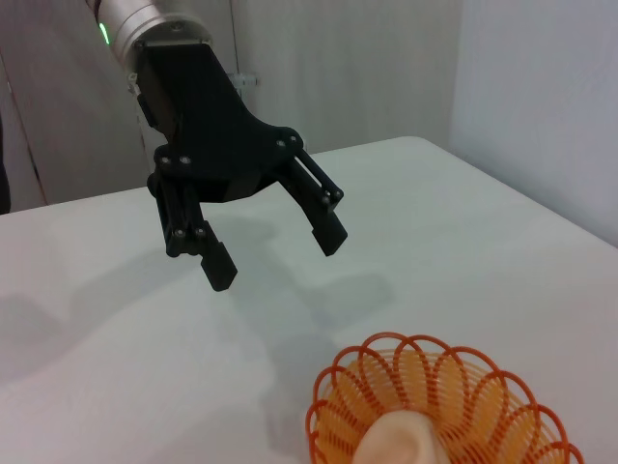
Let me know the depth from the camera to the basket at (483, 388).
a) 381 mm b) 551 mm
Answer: a
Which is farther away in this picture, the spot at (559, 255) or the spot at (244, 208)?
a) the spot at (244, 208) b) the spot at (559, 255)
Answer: a
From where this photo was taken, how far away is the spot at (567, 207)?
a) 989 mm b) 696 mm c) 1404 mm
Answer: b
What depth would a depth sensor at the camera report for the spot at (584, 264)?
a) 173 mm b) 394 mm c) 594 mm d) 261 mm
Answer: c
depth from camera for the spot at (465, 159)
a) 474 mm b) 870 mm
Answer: b
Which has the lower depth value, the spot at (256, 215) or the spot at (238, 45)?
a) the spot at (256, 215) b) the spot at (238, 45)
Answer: a
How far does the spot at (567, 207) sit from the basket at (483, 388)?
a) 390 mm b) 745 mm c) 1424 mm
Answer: a
